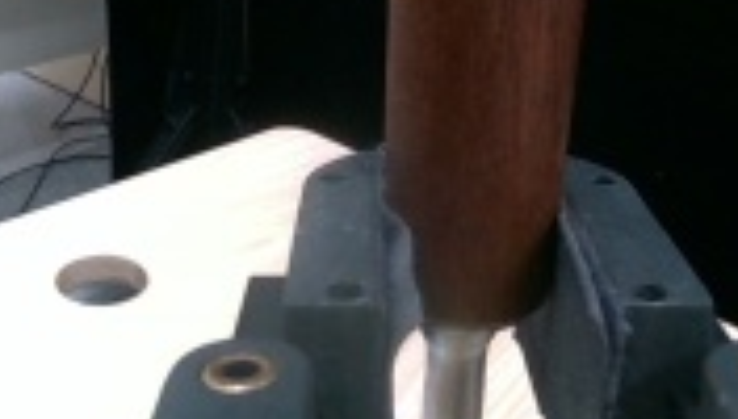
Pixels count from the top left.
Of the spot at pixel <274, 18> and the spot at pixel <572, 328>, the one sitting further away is the spot at pixel <274, 18>.
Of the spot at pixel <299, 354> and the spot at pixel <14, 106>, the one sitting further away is the spot at pixel <14, 106>.
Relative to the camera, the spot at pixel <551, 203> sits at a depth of 9.3 cm.
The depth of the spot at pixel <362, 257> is 8.5 cm.
